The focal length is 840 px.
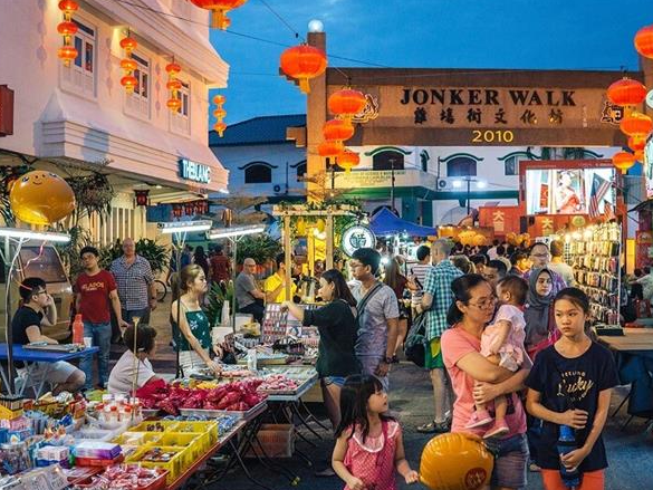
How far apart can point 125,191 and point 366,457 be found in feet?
68.3

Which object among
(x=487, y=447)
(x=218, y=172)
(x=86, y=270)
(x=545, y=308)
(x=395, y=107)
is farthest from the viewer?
(x=218, y=172)

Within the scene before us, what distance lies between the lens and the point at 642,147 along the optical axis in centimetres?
1945

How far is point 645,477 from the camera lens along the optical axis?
746 centimetres

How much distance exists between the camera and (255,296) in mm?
14057

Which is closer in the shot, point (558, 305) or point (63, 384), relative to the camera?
point (558, 305)

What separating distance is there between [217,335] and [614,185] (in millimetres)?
12325

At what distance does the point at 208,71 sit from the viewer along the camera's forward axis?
85.4ft

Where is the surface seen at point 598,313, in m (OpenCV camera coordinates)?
(4.99, 1.25, 15.32)

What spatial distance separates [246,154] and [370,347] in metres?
50.5

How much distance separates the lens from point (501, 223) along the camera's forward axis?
35102mm

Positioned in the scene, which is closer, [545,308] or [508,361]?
[508,361]

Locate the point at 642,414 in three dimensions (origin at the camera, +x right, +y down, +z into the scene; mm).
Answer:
(3326, 1786, 8790)

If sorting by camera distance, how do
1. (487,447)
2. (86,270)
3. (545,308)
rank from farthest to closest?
(86,270) > (545,308) > (487,447)

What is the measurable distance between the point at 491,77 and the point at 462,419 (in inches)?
699

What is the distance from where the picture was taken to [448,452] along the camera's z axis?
167 inches

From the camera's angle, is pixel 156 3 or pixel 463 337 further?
pixel 156 3

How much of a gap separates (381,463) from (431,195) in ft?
157

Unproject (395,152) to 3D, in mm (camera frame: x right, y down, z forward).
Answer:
(4202, -5626, 50779)

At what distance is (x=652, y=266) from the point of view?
23827mm

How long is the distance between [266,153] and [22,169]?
41905 millimetres

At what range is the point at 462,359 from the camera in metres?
4.82

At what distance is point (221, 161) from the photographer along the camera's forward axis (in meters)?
57.9
